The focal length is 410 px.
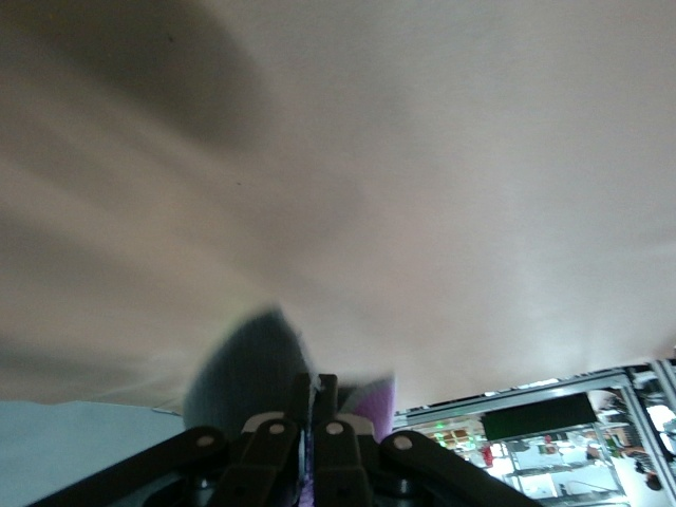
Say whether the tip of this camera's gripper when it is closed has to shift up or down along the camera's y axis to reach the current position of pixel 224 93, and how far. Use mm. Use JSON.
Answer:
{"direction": "up", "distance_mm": 156}

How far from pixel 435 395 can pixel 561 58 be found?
1215 mm

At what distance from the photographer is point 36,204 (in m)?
0.288

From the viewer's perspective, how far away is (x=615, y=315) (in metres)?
0.769

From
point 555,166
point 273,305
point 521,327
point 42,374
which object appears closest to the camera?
point 555,166

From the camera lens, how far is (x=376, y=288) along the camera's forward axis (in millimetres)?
503

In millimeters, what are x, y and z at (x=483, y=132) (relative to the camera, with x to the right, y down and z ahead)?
(101, -89, 289)

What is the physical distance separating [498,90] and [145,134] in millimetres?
222

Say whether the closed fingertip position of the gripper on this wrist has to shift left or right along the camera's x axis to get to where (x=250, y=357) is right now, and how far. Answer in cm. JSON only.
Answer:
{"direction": "left", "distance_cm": 5.1}

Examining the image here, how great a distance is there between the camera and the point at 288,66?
223 mm

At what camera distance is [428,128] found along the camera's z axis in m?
0.279

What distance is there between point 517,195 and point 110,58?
322 mm

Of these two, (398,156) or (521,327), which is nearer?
(398,156)

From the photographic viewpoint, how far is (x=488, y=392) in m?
1.392

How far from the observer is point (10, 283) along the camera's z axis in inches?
14.74

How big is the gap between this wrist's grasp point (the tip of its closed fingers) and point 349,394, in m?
0.064

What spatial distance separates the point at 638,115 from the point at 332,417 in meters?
0.316

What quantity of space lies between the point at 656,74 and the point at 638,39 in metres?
0.041

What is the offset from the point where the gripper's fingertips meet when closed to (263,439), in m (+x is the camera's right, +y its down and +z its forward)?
(-0.012, -0.011, -0.050)

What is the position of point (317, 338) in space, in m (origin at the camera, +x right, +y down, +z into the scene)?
(-0.037, 0.125, 0.636)

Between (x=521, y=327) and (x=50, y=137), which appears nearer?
(x=50, y=137)

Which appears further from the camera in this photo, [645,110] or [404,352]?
[404,352]

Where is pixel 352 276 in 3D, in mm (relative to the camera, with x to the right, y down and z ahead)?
(12, 20, 461)

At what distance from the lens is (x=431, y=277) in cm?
49.4

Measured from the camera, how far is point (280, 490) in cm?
10.0

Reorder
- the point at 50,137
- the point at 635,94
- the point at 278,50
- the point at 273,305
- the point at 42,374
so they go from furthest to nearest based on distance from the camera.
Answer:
the point at 42,374 → the point at 273,305 → the point at 635,94 → the point at 50,137 → the point at 278,50

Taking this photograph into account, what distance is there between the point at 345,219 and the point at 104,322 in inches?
12.81
